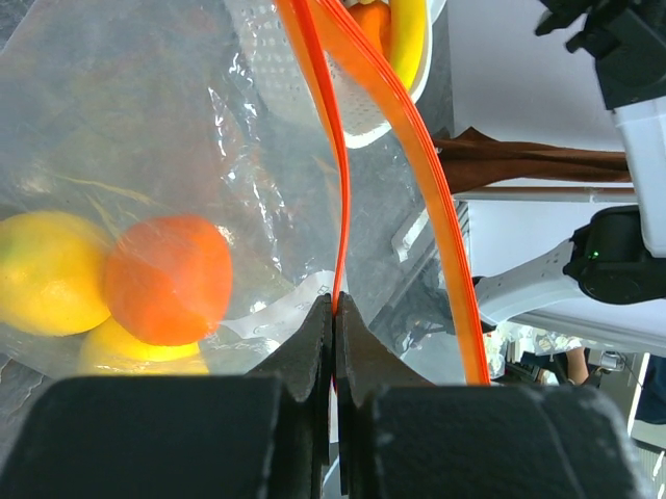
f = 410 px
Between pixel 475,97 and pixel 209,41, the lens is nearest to pixel 209,41.
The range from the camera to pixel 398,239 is 63.8 cm.
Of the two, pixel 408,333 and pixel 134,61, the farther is pixel 408,333.
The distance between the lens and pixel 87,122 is 26.3 cm.
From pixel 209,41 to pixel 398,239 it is 39.8 cm.
